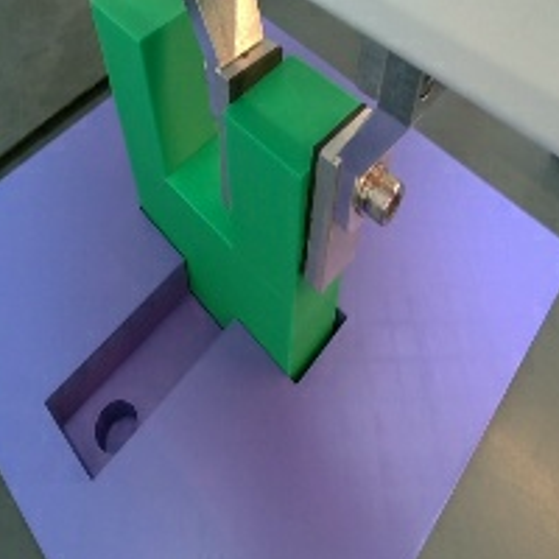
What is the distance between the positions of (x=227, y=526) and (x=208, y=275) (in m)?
0.08

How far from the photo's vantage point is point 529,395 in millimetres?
238

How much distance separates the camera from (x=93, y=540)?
0.15m

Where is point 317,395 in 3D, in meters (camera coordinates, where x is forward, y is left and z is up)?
(0.175, -0.015, -0.035)

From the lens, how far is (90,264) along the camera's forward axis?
0.20 m

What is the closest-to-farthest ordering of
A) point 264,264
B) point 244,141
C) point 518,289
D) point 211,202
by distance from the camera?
point 244,141
point 264,264
point 211,202
point 518,289

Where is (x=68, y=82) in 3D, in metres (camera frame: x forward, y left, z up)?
(0.317, 0.155, 0.108)

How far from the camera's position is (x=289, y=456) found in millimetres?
163

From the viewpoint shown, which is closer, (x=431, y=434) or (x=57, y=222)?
(x=431, y=434)

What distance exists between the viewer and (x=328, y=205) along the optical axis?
4.80 inches

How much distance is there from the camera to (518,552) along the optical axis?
20.2 centimetres

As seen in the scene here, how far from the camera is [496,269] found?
0.675 ft

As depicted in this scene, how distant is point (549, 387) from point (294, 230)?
18.7 cm

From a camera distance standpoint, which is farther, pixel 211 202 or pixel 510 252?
pixel 510 252

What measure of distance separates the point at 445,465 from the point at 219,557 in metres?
0.09

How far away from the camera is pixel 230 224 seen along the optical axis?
0.17m

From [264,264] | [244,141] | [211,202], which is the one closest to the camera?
[244,141]

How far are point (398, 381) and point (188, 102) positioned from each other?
11.8 centimetres

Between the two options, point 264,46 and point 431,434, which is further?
point 431,434

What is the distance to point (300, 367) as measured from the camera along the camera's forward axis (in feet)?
0.60

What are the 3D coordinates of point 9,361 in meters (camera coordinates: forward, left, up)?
(0.174, 0.112, -0.026)

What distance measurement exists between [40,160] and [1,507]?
132 millimetres

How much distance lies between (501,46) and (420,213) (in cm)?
15.9
